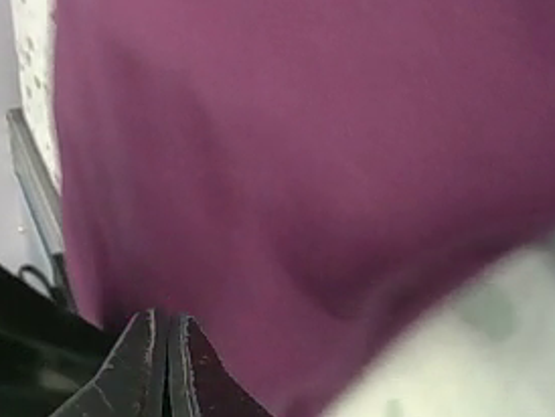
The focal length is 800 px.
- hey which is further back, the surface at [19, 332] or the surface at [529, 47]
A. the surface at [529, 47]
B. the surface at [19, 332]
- B
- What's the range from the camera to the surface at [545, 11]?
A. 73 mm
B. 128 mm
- B
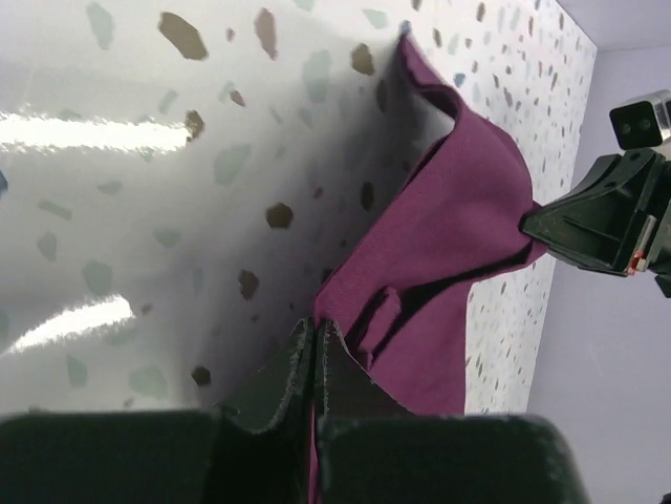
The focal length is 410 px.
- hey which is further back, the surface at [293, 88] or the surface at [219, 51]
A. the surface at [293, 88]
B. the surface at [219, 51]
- A
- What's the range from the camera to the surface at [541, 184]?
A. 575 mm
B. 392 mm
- A
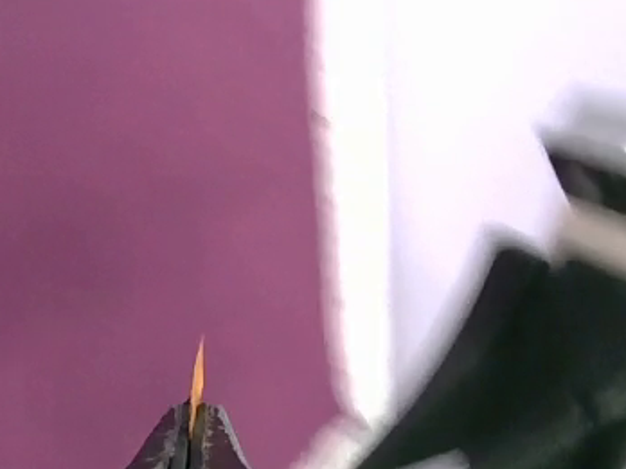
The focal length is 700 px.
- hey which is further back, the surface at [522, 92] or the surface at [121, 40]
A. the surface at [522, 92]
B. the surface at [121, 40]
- A
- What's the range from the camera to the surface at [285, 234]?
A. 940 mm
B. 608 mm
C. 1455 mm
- B
